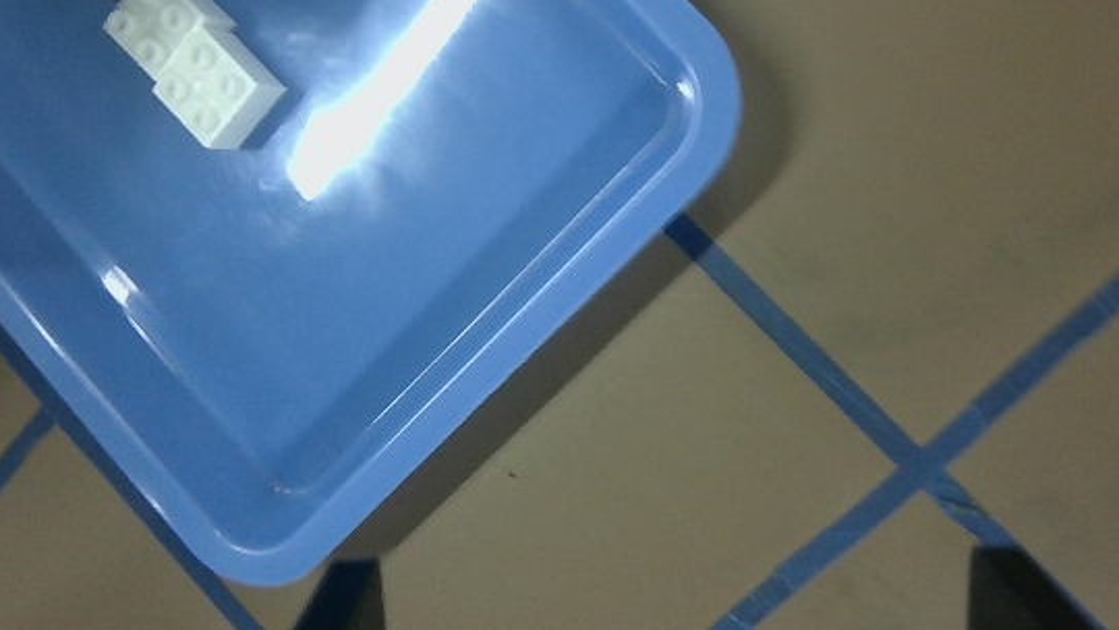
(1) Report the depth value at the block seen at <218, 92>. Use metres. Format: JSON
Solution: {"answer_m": 0.350}
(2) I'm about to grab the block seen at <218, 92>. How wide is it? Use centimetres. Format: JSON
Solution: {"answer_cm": 3.9}
